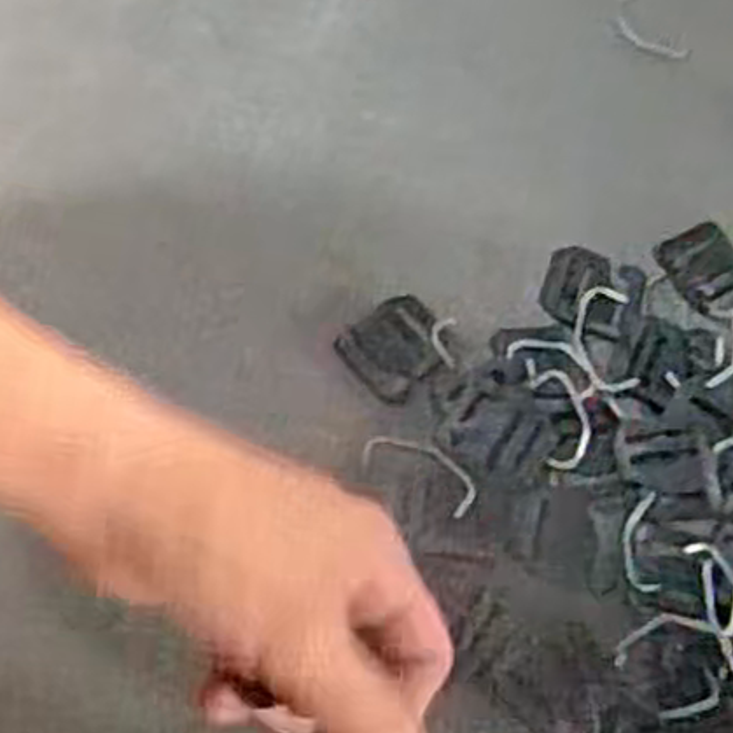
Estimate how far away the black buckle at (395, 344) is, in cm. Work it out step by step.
Edges: (429, 309), (358, 381)
Real size ≈ 3.6 cm
Size in the image = √((429 - 358)² + (381 - 309)²) = 101 px
Focal length ≈ 1250 px
Distance = focal length × real size / size in the image = 1250 × 3.6 / 101 = 44.6 cm
